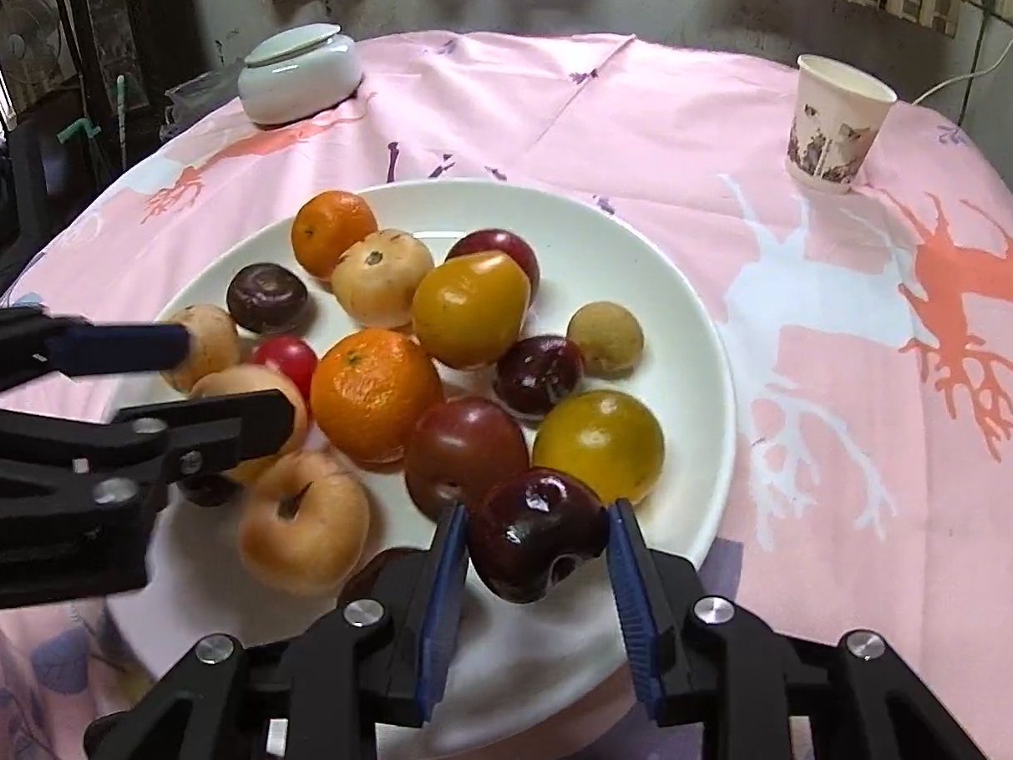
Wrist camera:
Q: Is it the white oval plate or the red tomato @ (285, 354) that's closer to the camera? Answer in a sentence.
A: The white oval plate is in front.
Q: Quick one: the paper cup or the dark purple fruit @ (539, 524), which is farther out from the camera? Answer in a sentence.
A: I'd go with the paper cup.
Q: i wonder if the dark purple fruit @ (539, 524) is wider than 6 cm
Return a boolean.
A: false
